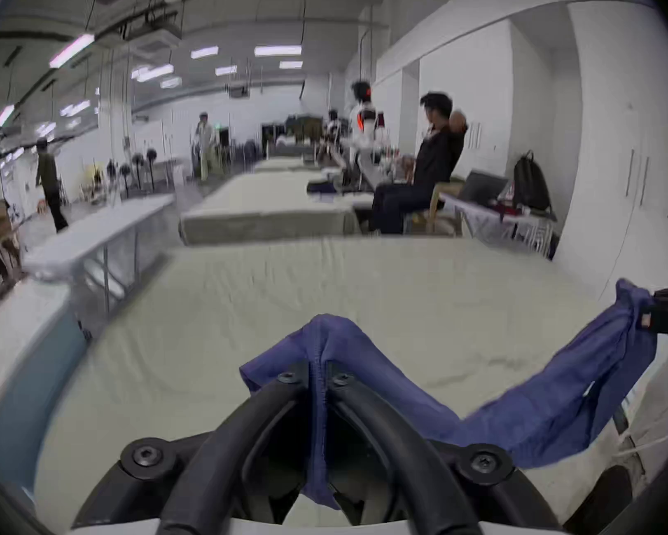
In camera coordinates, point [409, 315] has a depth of 626 mm.
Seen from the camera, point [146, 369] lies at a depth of 388 mm.
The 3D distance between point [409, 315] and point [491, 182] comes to 1019 mm.
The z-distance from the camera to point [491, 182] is 1078 mm.
